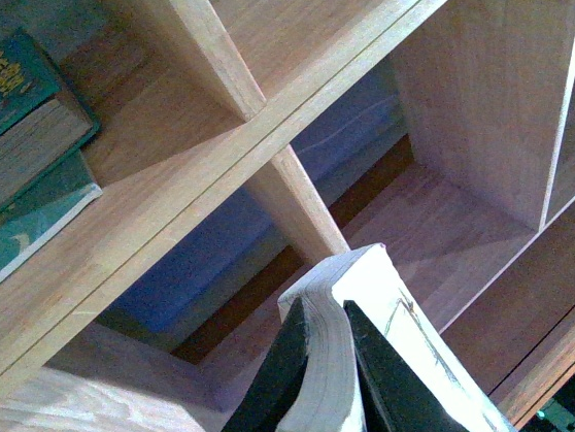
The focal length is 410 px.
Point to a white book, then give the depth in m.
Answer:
[396, 306], 0.136 m

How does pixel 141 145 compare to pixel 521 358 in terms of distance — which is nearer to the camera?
pixel 141 145

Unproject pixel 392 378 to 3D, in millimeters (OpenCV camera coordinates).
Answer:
(18, 28, 71)

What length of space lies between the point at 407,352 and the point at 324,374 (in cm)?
7.2

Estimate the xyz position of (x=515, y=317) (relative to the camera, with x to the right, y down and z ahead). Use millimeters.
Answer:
(420, 186, 747)

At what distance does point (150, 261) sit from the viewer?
0.253 meters

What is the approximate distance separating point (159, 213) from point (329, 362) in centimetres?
18.6

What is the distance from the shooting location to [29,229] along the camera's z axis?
259 millimetres

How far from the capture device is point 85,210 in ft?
0.840

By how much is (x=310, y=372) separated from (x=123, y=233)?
0.624ft

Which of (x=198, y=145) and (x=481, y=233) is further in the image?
(x=481, y=233)

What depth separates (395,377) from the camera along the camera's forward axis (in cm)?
7.1

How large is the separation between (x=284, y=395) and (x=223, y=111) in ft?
0.697

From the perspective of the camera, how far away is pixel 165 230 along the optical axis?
9.77 inches

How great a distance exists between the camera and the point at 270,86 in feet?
0.815

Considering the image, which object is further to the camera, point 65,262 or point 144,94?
point 144,94

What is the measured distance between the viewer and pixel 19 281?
0.244 metres

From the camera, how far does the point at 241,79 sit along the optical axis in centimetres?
22.1
